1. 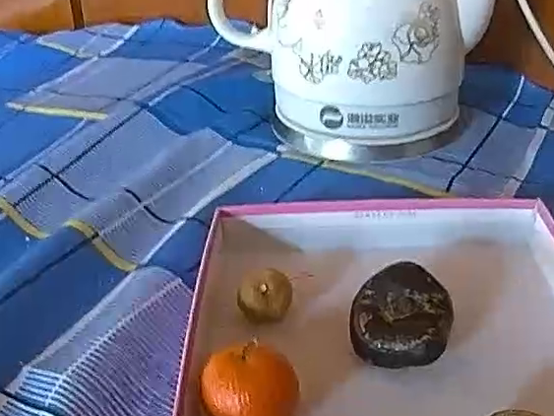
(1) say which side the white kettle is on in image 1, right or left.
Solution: right
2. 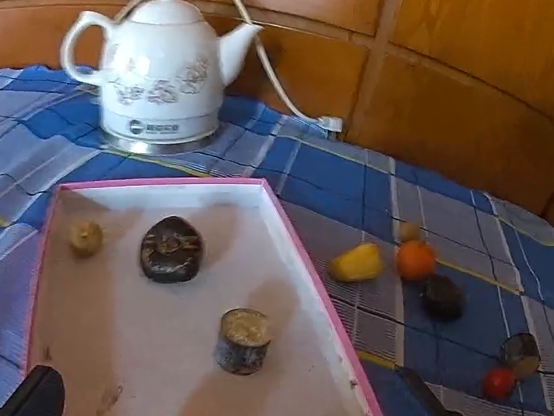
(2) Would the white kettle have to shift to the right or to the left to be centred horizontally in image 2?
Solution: right
